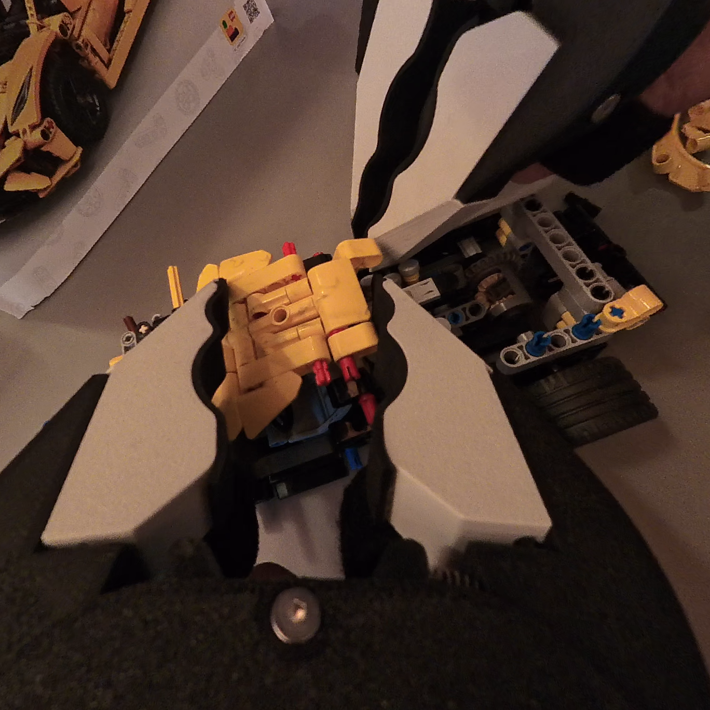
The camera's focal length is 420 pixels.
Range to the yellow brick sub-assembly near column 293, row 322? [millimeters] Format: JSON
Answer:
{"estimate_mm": 134}
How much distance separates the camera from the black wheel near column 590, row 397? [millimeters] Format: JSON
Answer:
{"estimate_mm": 142}
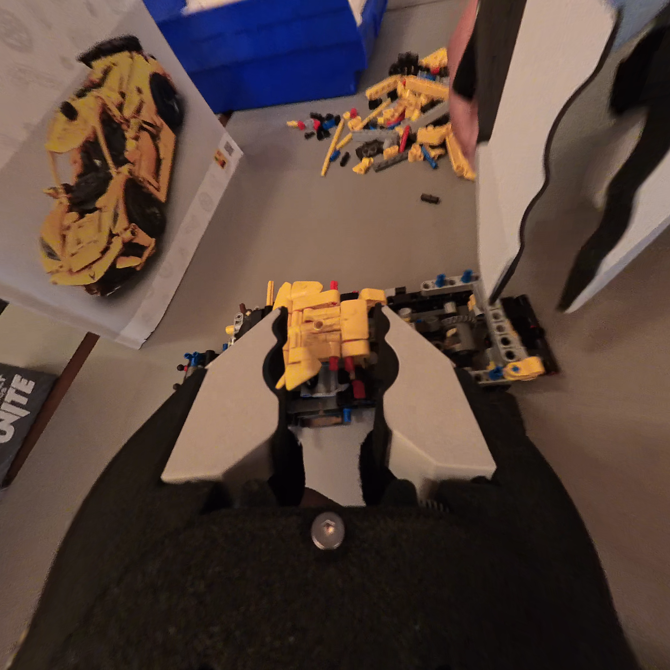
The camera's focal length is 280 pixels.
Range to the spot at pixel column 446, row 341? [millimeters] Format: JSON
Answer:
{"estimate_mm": 179}
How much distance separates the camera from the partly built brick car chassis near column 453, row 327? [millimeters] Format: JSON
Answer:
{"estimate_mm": 177}
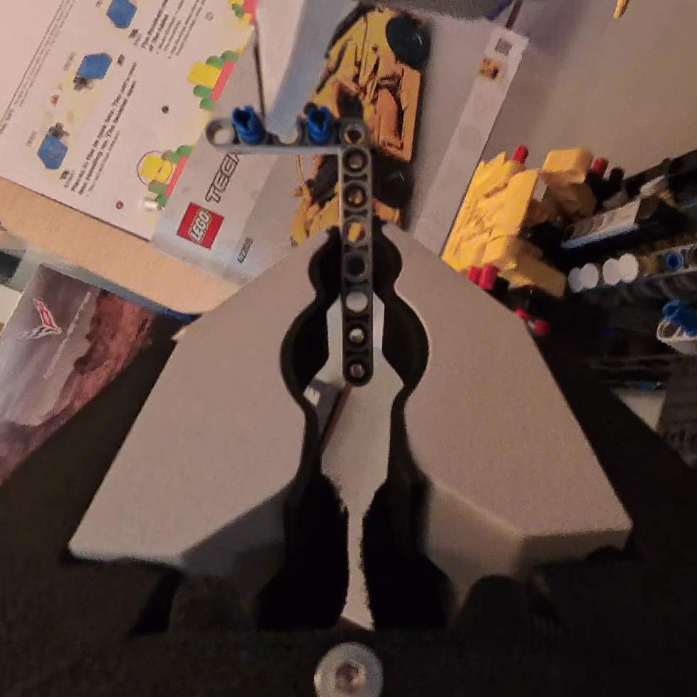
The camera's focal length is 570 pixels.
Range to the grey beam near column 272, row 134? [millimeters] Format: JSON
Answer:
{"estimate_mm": 128}
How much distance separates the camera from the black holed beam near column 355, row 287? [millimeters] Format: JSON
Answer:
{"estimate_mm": 127}
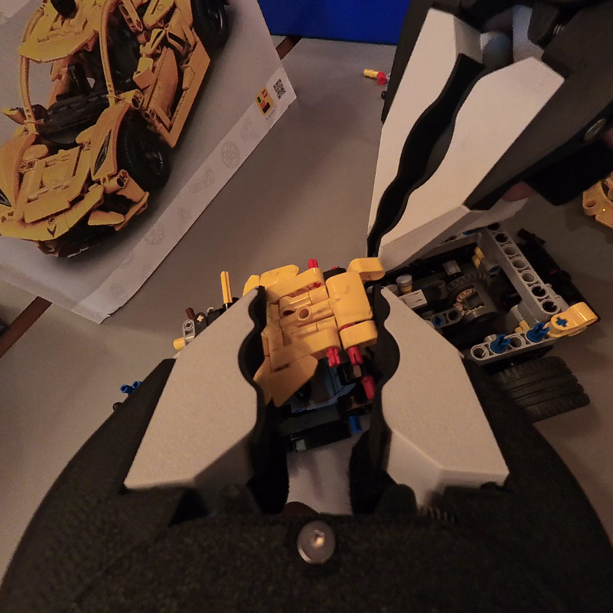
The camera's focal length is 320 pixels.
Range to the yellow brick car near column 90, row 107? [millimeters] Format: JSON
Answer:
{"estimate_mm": 199}
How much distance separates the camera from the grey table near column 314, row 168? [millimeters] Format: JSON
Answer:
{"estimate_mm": 269}
